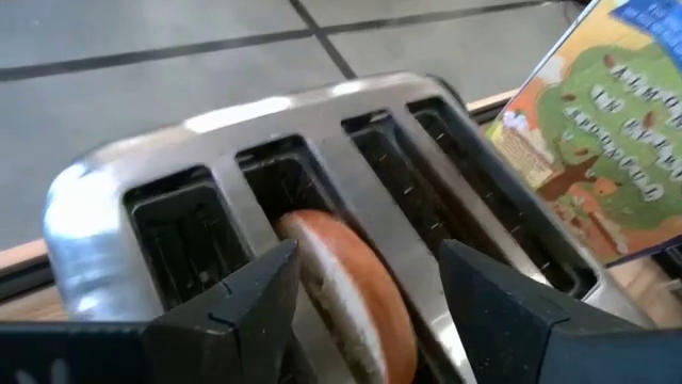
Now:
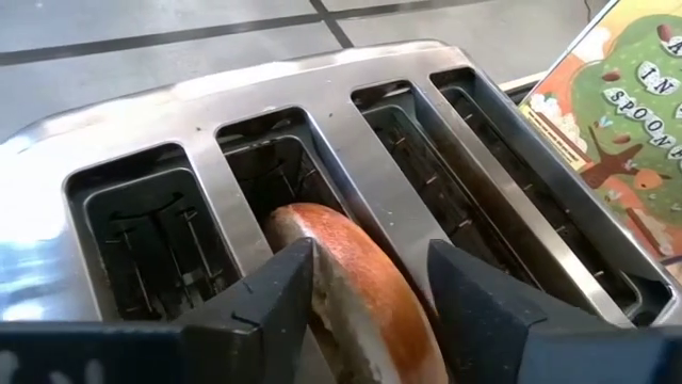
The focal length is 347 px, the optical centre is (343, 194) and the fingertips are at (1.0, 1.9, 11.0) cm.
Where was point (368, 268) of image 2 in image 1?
[357, 262]
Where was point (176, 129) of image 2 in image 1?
[203, 154]
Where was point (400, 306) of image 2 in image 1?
[384, 293]
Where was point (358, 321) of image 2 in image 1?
[351, 304]
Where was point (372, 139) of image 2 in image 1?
[359, 159]
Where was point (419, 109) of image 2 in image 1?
[397, 133]
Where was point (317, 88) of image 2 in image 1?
[312, 117]
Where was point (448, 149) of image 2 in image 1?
[421, 166]
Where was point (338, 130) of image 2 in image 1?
[330, 153]
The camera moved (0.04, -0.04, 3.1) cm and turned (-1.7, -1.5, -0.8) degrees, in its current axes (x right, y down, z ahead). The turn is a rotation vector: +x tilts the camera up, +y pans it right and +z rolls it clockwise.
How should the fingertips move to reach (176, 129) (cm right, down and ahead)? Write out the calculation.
Same point in image 1: (203, 154)
Lens distortion: small
With the camera's turn undone = (203, 154) rotated by (1.7, 1.5, 0.8) degrees = (214, 142)
Shift in x = 214 - 176 = 38 px
Pixels from centre = 214 - 343 = -129 px
Depth = (focal length * move right - pixels from centre * move ahead) / shift = (347 * 0.04 - (-129) * 3.1) / 38 = (13.88 - (-399.9)) / 38 = 413.78 / 38 = 10.9 cm
Right of the camera = (x - centre x) * depth / focal length = (176 - 343) * 10.9 / 347 = -5.2 cm
Down from the camera = (y - centre y) * depth / focal length = (129 - 194) * 10.9 / 347 = -2.0 cm
From the fingertips = (right, down, depth) - fingertips = (-5.2, -2.0, 10.9) - (1.0, 1.9, 11.0) = (-6.2, -3.9, -0.1) cm
Would closing now pinch that exact spot? no
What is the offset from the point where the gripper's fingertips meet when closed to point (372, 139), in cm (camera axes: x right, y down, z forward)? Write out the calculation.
Same point in image 1: (359, 159)
Lens distortion: small
With the camera's turn undone = (359, 159) rotated by (1.7, 1.5, 0.8) degrees = (369, 149)
Shift in y = 149 - 139 = 10 px
Pixels from centre = 149 - 194 = -45 px
Depth = (focal length * move down - pixels from centre * move ahead) / shift = (347 * (-0.04) - (-45) * 3.1) / 10 = (-13.88 - (-139.5)) / 10 = 125.62 / 10 = 12.6 cm
Right of the camera = (x - centre x) * depth / focal length = (372 - 343) * 12.6 / 347 = 1.1 cm
Down from the camera = (y - centre y) * depth / focal length = (139 - 194) * 12.6 / 347 = -2.0 cm
From the fingertips = (right, down, depth) - fingertips = (1.1, -2.0, 12.6) - (1.0, 1.9, 11.0) = (0.1, -3.9, 1.6) cm
Would closing now pinch that exact spot? no
